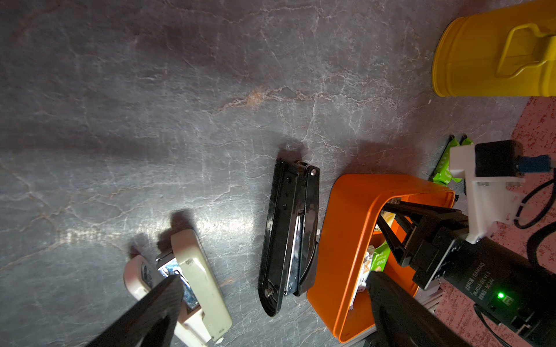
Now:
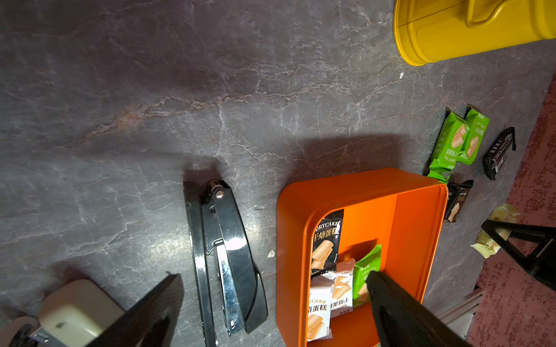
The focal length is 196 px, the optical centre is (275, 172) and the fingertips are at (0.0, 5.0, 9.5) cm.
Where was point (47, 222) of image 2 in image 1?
[177, 174]
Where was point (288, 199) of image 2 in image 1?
[346, 186]
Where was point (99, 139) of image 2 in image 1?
[232, 110]
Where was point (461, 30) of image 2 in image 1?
[487, 78]
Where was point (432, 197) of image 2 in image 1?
[440, 201]
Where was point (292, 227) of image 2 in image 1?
[352, 208]
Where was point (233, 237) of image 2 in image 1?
[311, 210]
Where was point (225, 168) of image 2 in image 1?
[305, 152]
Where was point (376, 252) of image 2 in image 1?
[386, 245]
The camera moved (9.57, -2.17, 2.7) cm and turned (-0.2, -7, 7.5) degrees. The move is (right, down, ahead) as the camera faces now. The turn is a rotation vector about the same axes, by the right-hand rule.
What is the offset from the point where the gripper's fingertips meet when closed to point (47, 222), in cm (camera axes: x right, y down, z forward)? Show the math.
Match in image 1: (177, 174)
Lens distortion: small
With the camera's turn undone = (177, 174) rotated by (0.2, 7, -7.5) degrees = (206, 184)
Shift in x = 206 − 47 = 159 px
Pixels from centre = 206 − 275 = -69 px
Depth = (focal length × move right − pixels from centre × move ahead) / shift = (196 × 9.57 − (-69) × 2.7) / 159 = (1875.72 − (-186.3)) / 159 = 2062.02 / 159 = 13.0 cm
Right of the camera ≈ -15.3 cm
Down from the camera ≈ 3.2 cm
From the fingertips = (right, down, depth) − fingertips = (-15.3, 3.2, 13.0) − (0.0, 5.0, 9.5) = (-15.3, -1.8, 3.5) cm
Is that point where the fingertips would close? no
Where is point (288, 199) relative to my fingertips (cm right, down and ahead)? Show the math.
Match in image 1: (346, 186)
Lens distortion: small
With the camera's turn undone = (346, 186) rotated by (0.2, 7, -7.5) degrees = (376, 175)
Shift in x = 376 − 288 = 88 px
Pixels from centre = 376 − 275 = 101 px
Depth = (focal length × move right − pixels from centre × move ahead) / shift = (196 × 9.57 − 101 × 2.7) / 88 = (1875.72 − 272.7) / 88 = 1603.02 / 88 = 18.2 cm
Right of the camera = (x − centre x) × depth / focal length = (288 − 275) × 18.2 / 196 = 1.2 cm
Down from the camera = (y − centre y) × depth / focal length = (199 − 172) × 18.2 / 196 = 2.5 cm
From the fingertips = (right, down, depth) − fingertips = (1.2, 2.5, 18.2) − (0.0, 5.0, 9.5) = (1.2, -2.5, 8.7) cm
Is that point where the fingertips would close? no
